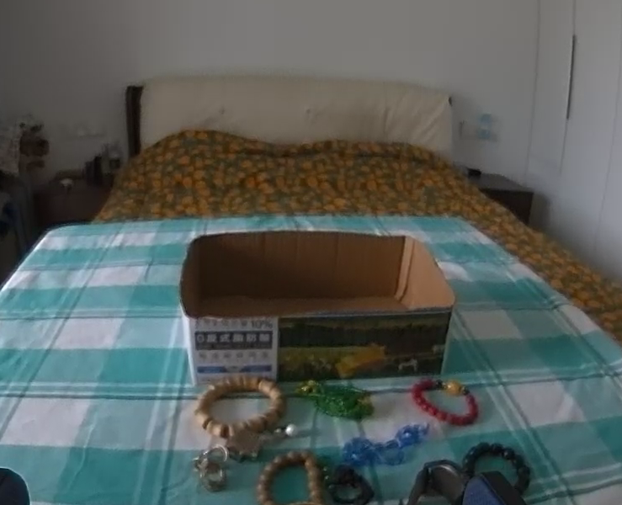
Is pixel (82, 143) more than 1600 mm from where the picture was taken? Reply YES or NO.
YES
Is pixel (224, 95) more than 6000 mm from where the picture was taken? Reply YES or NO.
NO
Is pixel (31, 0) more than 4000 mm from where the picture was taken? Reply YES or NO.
NO
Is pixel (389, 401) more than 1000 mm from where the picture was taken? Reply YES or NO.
NO
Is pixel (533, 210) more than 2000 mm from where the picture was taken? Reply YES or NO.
YES
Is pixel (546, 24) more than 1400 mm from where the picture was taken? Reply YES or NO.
YES
